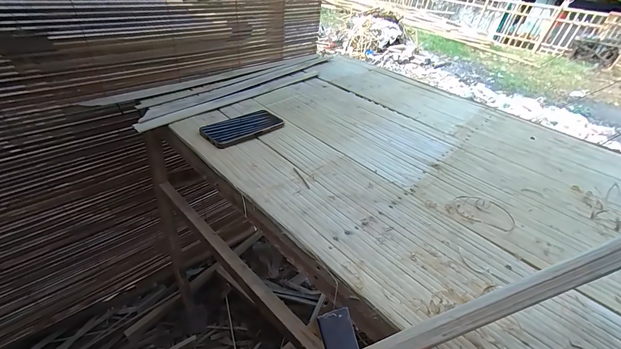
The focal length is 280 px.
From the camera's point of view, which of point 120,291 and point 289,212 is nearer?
point 289,212

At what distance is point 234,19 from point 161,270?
3.083ft

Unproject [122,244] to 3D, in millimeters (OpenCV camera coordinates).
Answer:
(-618, 231, 908)

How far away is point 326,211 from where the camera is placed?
42.3cm

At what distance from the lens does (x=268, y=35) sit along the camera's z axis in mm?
879

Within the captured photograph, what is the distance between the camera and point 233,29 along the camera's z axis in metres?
0.805

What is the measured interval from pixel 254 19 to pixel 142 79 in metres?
0.365

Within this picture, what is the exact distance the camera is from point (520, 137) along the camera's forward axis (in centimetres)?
68.4

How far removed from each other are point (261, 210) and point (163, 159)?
515 millimetres

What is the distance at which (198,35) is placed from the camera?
81.2 cm

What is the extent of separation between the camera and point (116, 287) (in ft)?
3.181

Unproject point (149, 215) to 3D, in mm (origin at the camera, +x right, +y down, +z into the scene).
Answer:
(-530, 137, 908)

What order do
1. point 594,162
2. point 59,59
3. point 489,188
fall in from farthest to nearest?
point 594,162 > point 59,59 > point 489,188

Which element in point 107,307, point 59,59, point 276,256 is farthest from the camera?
point 276,256

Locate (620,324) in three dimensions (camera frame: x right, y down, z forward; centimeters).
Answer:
(35.5, 17.2, 31.7)

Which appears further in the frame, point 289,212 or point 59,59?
point 59,59

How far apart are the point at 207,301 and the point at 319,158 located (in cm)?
85.5

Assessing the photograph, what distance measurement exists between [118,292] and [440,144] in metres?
1.167

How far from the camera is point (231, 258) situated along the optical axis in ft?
1.957

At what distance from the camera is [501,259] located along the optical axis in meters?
0.383

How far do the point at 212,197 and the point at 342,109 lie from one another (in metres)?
0.612

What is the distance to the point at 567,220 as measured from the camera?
449mm

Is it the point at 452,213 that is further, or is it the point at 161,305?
the point at 161,305
